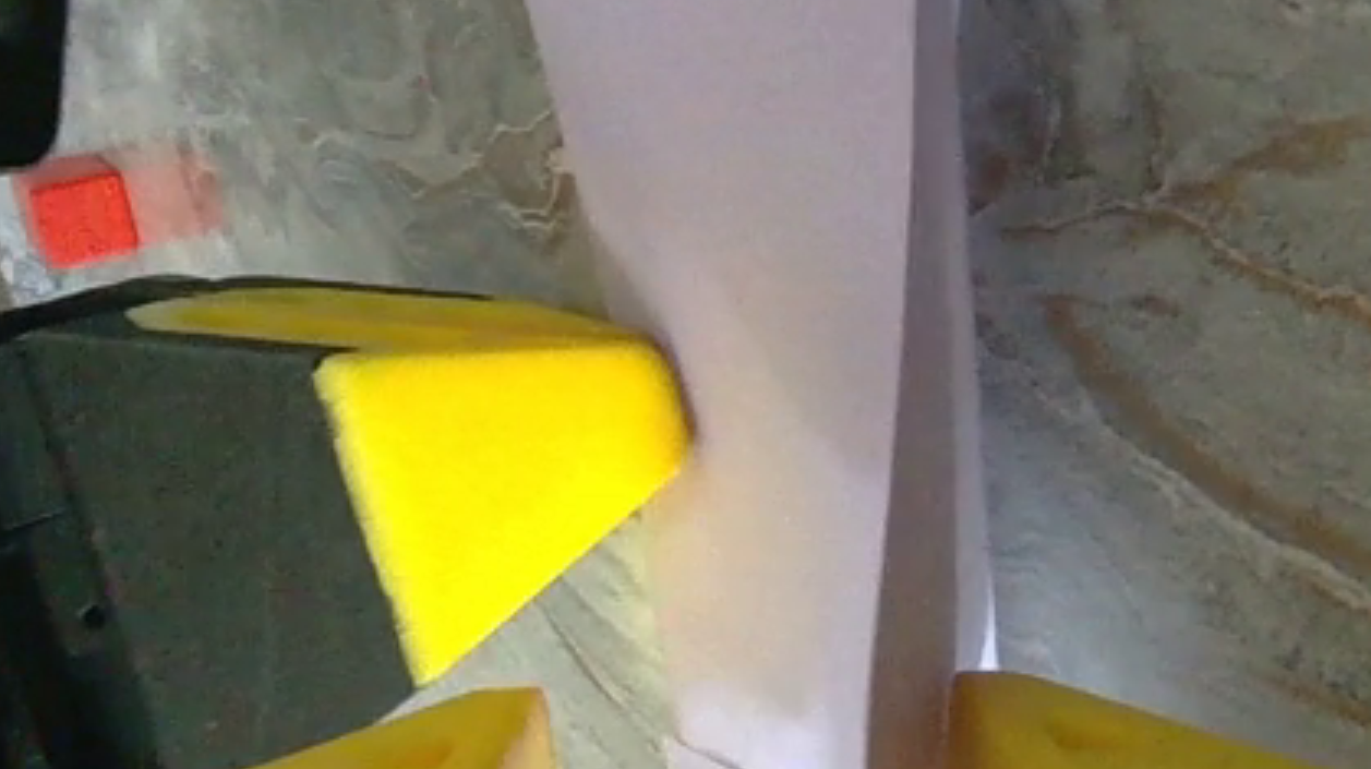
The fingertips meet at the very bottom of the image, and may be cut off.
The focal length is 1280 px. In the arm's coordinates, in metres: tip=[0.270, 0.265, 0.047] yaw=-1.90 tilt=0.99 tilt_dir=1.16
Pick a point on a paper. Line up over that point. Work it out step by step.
Paper: at (783, 224)
Spot straight below the gripper: (1038, 600)
Gap right in the picture ≈ -0.031 m
Gap up in the picture ≈ 0.026 m
Picture right, in the arm's axes = (cos(yaw), sin(yaw)) = (cos(-1.90), sin(-1.90)) = (-0.323, -0.946)
Picture up, in the arm's axes = (-sin(yaw), cos(yaw)) = (0.946, -0.323)
Move = gap right × picture right + gap up × picture up = -0.031 × (-0.323, -0.946) + 0.026 × (0.946, -0.323) = (0.035, 0.021) m
Target = tip + move = (0.270, 0.265) + (0.035, 0.021) = (0.305, 0.286) m
Distance to move = √(0.035² + 0.021²) = 0.041 m
Lined up before moving (within 0.02 m)? 0.041 ≥ 0.02, so no
